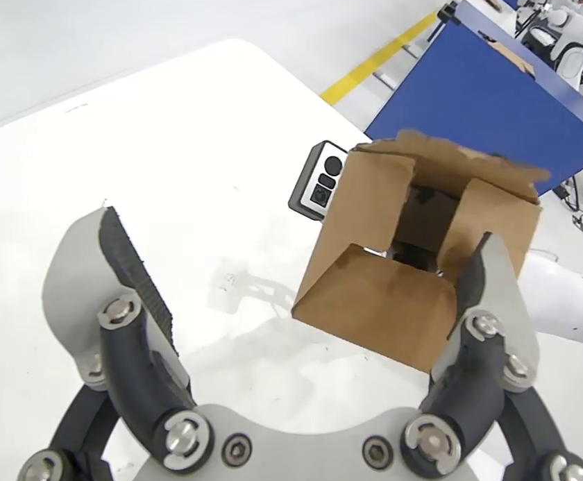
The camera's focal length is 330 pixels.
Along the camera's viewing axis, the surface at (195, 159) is 452mm out.
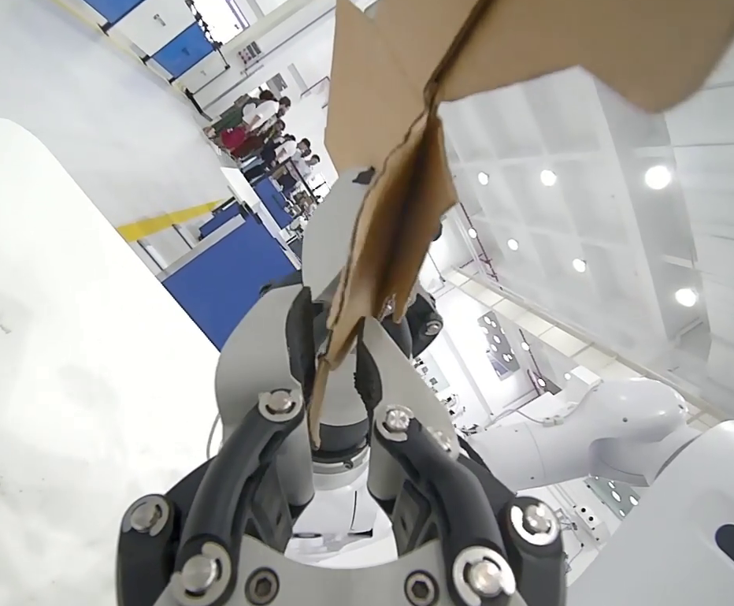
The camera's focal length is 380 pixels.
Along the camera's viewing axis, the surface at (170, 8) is 4385mm out.
